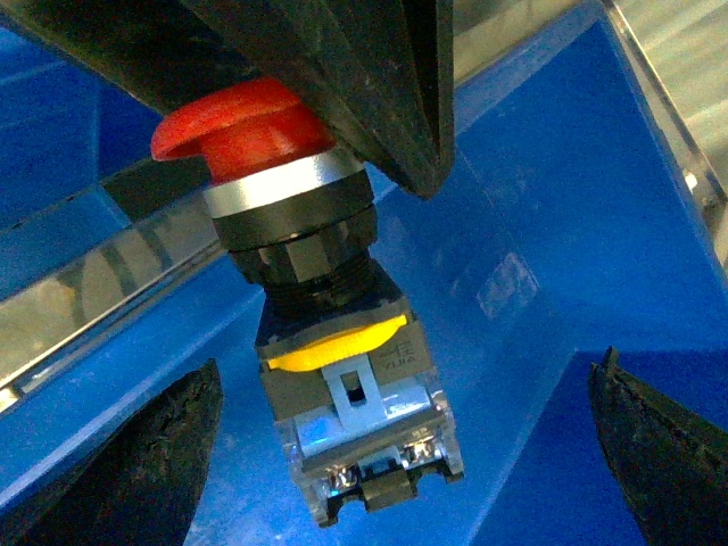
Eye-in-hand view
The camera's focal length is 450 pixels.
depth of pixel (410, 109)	76 mm
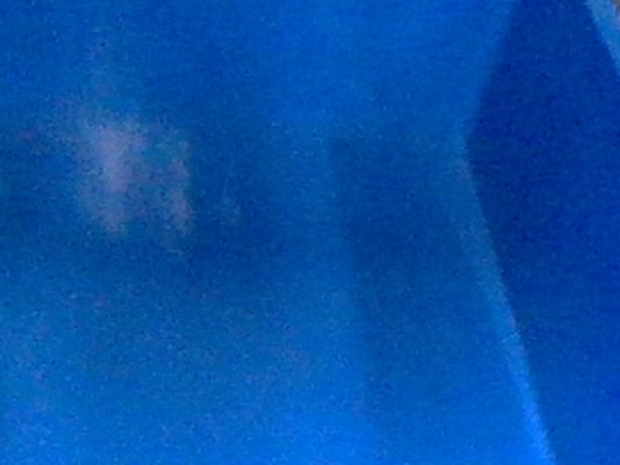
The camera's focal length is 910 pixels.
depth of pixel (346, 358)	507 mm
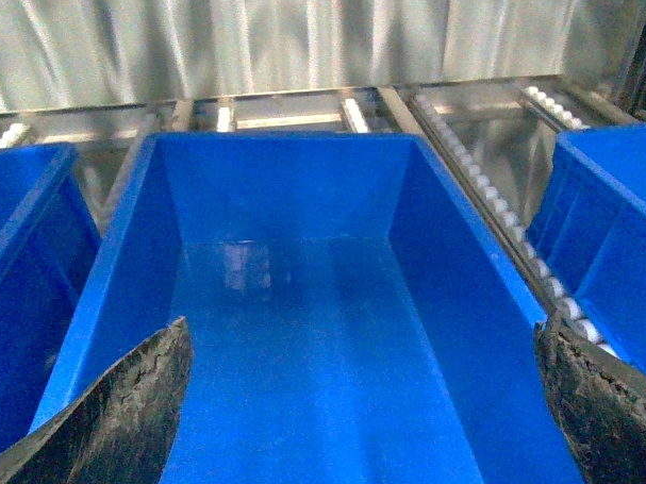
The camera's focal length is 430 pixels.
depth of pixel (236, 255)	625 mm
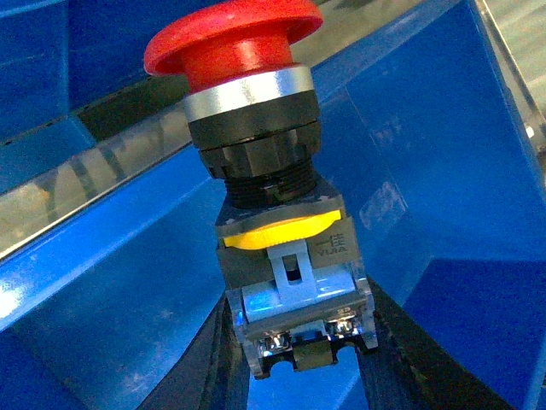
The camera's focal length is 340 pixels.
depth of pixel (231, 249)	76 mm
